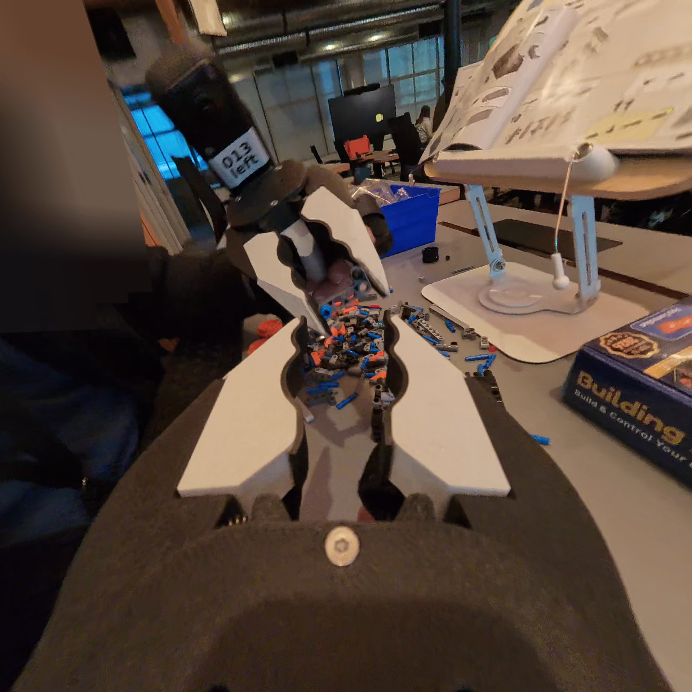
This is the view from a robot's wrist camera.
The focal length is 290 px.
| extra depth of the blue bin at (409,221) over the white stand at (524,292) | 20.9cm |
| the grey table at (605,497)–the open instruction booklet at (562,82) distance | 33.0cm |
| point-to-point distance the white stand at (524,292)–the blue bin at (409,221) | 29.5cm |
